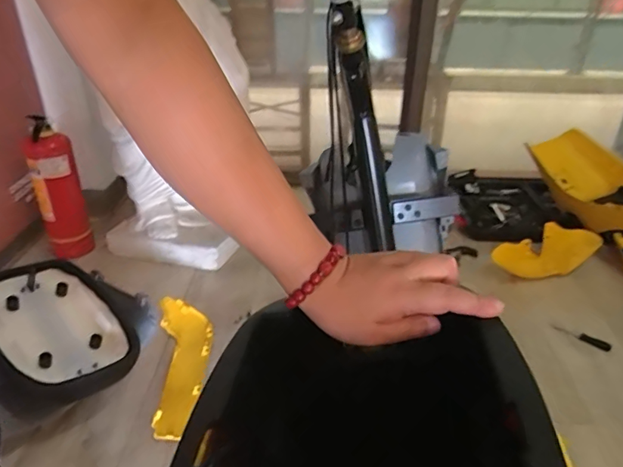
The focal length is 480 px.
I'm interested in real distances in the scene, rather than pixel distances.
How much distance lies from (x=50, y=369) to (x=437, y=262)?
892 millimetres

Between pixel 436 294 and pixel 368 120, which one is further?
pixel 368 120

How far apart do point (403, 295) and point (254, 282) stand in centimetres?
113.1

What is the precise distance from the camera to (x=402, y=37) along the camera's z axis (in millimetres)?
2042

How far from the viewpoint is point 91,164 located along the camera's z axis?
5.605ft

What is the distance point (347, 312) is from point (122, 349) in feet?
2.697

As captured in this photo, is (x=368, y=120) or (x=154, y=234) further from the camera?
(x=154, y=234)

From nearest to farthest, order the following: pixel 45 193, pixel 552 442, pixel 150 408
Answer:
pixel 552 442 → pixel 150 408 → pixel 45 193

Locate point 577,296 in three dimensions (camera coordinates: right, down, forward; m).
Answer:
(0.855, 0.204, 1.535)

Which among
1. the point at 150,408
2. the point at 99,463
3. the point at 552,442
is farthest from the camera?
the point at 150,408

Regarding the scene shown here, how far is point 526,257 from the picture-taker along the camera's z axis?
161.0 centimetres

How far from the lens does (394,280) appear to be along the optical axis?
0.383 m

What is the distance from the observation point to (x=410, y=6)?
5.883ft

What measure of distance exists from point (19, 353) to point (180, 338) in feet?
1.235

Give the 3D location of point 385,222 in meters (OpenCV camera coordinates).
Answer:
(0.143, -0.021, 0.923)

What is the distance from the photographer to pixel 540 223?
1.811 meters

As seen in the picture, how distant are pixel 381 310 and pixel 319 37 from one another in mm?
2046

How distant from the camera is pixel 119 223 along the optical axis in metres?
1.646

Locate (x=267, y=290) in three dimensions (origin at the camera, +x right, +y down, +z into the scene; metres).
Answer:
(-0.134, 0.173, 1.453)

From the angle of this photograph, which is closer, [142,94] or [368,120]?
[142,94]

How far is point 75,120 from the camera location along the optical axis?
5.438 feet

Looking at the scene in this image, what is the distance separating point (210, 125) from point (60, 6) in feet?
0.391

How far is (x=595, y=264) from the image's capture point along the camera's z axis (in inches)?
65.02
